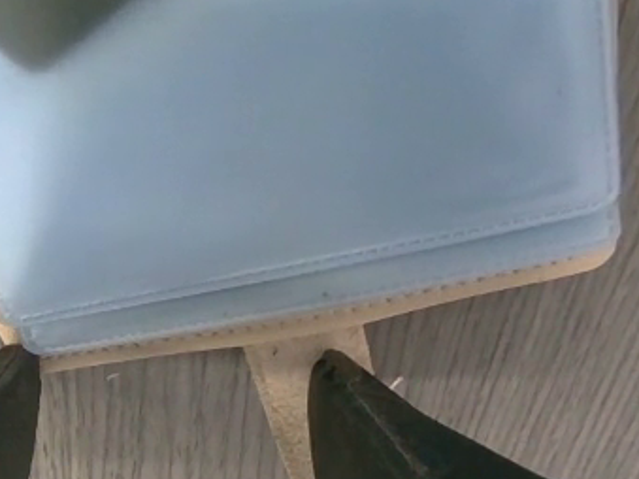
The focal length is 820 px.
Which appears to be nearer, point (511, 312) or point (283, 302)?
point (283, 302)

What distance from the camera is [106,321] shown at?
12.7 cm

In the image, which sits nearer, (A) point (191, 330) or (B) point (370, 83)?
(B) point (370, 83)

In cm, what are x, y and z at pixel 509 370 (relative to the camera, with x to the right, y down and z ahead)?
(3.4, 2.4, 15.6)

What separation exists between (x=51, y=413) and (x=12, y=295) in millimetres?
41

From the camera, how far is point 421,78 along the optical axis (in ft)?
0.357

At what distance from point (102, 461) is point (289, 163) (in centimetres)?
8.5

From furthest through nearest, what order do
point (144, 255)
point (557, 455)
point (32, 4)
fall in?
1. point (557, 455)
2. point (144, 255)
3. point (32, 4)

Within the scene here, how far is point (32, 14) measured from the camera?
0.328ft

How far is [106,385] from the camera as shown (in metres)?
0.151

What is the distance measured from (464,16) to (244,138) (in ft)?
0.104

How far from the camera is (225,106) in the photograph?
10.9 centimetres

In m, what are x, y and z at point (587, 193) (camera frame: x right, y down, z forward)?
(0.036, -0.006, 0.119)

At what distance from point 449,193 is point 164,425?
76mm

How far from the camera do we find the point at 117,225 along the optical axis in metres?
0.118

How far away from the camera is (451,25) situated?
106 mm

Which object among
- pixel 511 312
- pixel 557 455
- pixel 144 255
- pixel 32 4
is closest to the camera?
pixel 32 4

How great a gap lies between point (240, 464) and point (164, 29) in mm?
96

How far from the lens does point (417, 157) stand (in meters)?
0.115

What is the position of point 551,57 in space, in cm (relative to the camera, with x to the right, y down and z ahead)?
(2.8, -2.3, 10.9)

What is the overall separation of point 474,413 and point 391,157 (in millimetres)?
68

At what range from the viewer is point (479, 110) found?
0.366 feet
